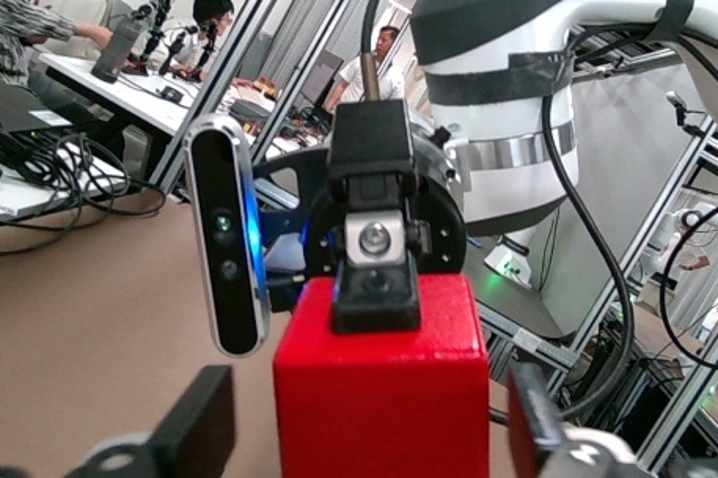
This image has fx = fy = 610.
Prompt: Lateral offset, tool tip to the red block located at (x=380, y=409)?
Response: 0.004 m right

